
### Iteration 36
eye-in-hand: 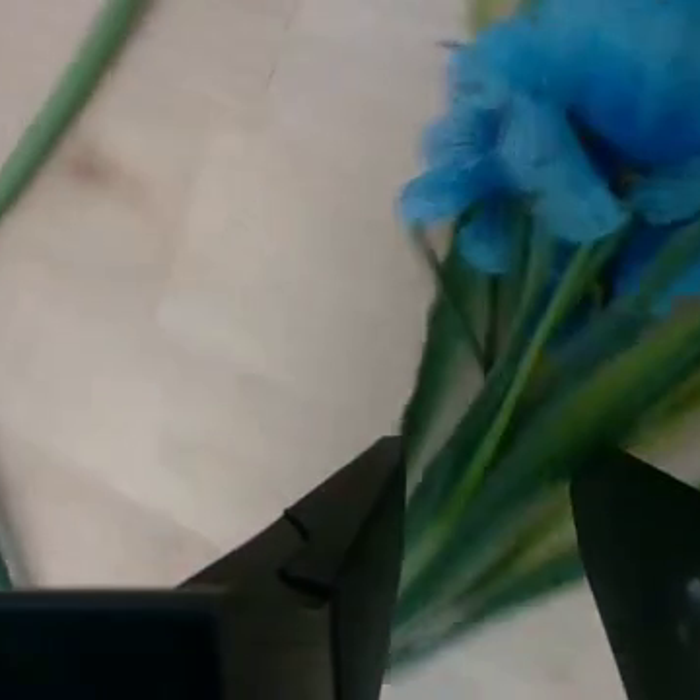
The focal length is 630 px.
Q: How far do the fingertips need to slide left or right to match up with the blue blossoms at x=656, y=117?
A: 2.0 cm to the right

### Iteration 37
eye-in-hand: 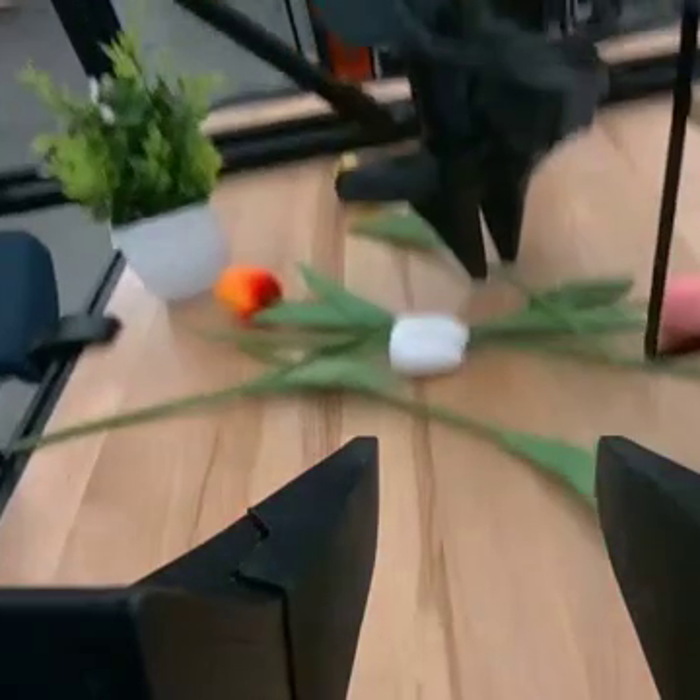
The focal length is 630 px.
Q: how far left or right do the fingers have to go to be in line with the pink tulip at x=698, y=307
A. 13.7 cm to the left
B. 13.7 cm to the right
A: B

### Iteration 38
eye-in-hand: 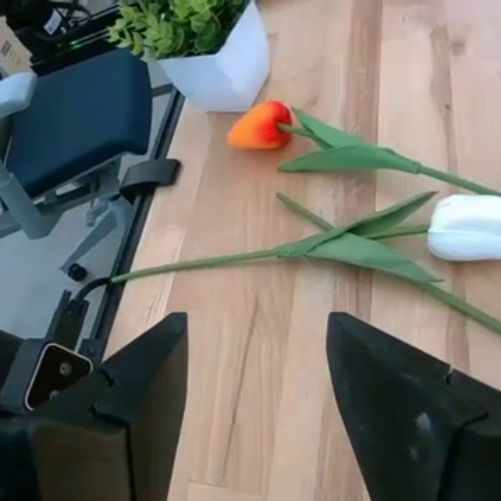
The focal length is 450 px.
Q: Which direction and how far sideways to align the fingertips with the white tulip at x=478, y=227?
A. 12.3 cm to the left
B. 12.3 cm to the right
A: B

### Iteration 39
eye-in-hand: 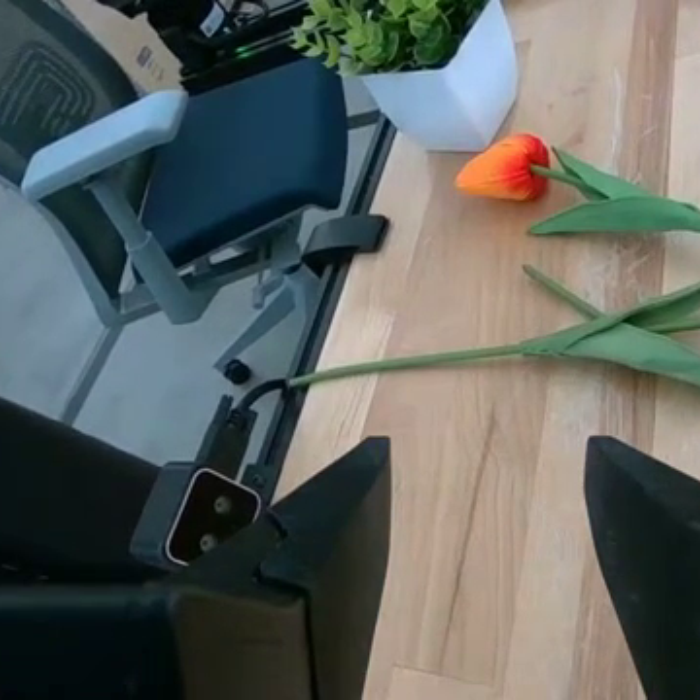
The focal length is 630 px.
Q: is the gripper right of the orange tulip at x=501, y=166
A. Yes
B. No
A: B
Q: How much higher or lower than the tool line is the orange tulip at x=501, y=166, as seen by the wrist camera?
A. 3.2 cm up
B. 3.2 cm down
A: A

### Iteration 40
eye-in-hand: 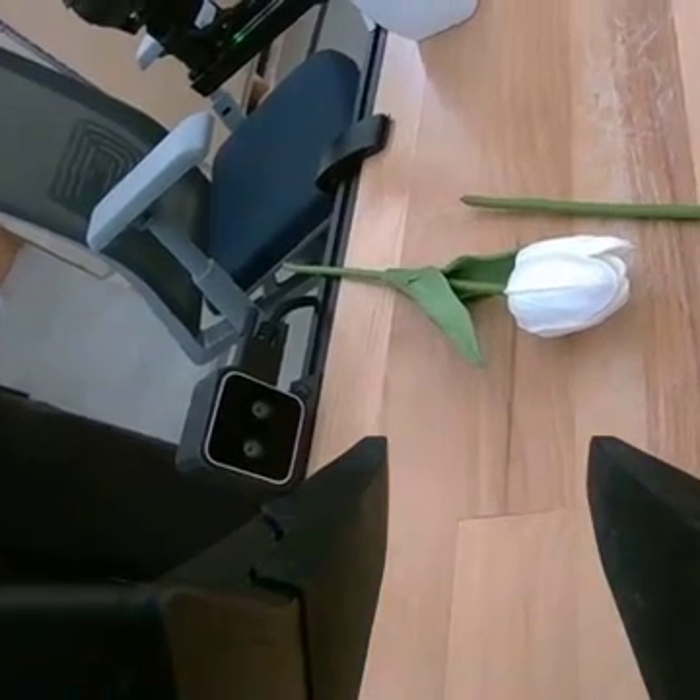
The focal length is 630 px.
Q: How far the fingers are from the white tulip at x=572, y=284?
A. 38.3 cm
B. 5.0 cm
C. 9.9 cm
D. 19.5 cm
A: C
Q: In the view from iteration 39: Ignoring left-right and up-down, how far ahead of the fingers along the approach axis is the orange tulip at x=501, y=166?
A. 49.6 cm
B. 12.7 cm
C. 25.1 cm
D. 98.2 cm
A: C
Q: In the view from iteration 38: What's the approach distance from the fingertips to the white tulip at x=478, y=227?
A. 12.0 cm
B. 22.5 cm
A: A
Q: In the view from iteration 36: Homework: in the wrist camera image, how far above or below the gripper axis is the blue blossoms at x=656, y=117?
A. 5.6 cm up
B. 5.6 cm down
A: A
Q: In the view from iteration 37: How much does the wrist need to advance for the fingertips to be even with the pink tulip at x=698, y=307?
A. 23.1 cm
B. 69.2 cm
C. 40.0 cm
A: A
